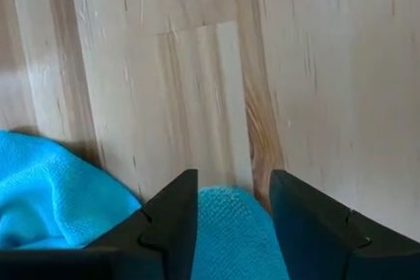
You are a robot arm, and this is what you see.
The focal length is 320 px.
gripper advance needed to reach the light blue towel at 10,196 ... 7.5 centimetres
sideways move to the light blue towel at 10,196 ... Left by 13.6 centimetres
